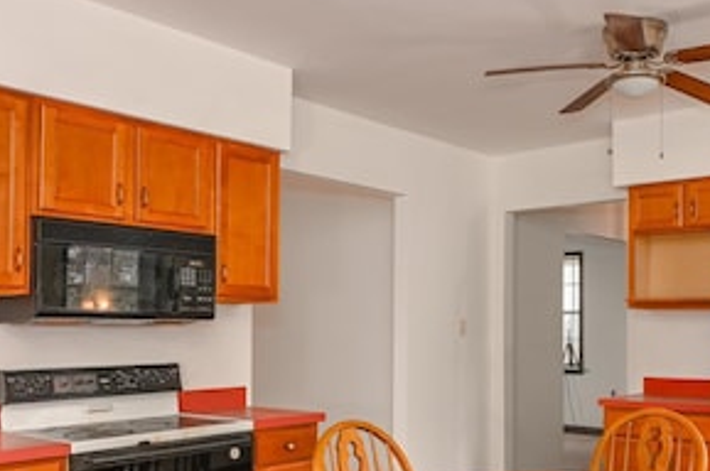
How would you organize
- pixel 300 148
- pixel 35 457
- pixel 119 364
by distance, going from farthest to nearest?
pixel 300 148 > pixel 119 364 > pixel 35 457

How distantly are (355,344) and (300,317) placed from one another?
0.46m

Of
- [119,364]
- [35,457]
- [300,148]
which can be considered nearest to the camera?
[35,457]

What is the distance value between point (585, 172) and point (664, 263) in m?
0.81

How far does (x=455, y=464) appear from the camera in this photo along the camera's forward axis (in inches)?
211

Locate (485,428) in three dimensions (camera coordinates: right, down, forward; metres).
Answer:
(0.90, 1.33, 5.60)

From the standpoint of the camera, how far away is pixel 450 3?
3258mm

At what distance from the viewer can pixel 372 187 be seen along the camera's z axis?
16.4 ft

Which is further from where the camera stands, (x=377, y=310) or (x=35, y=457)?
(x=377, y=310)

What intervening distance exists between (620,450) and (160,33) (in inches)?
118

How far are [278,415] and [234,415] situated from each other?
23cm

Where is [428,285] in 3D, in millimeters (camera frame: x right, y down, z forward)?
(477, 323, 5288)

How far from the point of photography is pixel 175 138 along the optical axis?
12.3 feet

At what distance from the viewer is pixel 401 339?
5118 mm

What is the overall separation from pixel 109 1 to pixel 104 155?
23.0 inches

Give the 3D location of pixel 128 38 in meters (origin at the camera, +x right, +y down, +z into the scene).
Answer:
(-0.86, -0.77, 3.63)

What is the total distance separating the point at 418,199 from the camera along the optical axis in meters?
5.27

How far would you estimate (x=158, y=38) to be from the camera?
3.72 meters

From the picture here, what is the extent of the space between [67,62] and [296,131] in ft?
4.62

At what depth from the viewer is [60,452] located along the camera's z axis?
2.98 m

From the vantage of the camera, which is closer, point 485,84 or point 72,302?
point 72,302

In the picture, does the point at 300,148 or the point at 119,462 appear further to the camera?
the point at 300,148

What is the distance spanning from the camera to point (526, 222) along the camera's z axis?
5.88m
